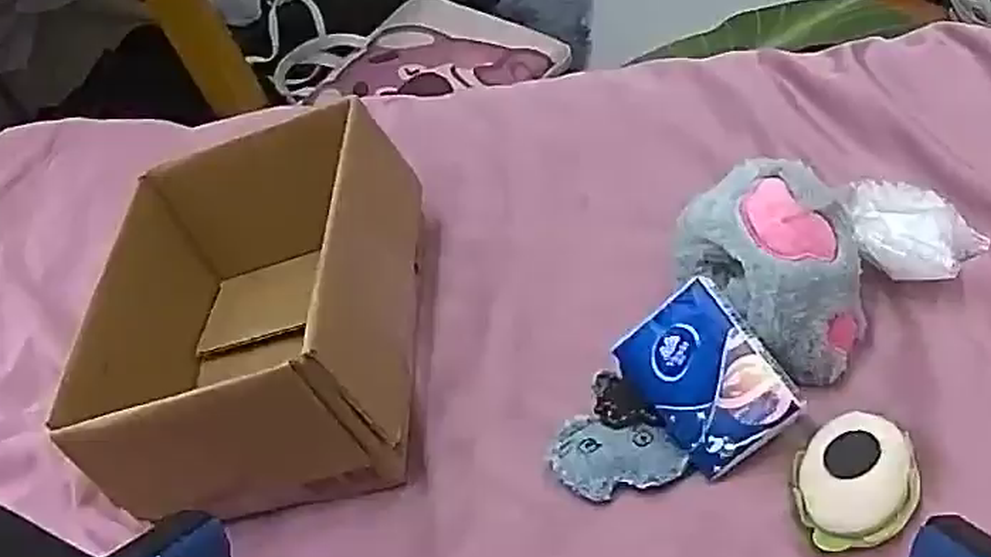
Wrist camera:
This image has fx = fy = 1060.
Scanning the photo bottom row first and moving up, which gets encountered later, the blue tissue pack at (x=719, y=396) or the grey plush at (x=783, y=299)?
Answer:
the grey plush
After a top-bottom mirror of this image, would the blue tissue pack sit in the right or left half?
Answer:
right
